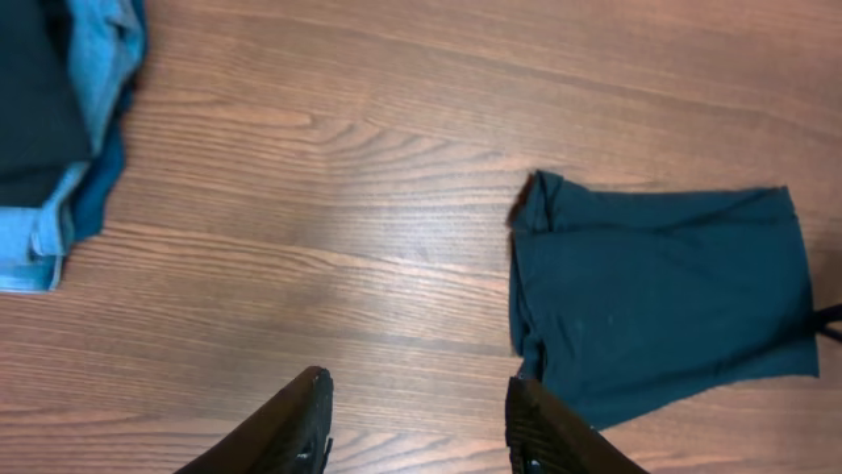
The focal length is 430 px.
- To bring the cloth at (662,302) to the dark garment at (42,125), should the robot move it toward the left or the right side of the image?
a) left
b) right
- a)
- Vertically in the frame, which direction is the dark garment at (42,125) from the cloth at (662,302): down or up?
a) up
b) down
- a)
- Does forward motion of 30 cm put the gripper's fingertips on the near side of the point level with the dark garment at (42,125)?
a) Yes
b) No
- b)
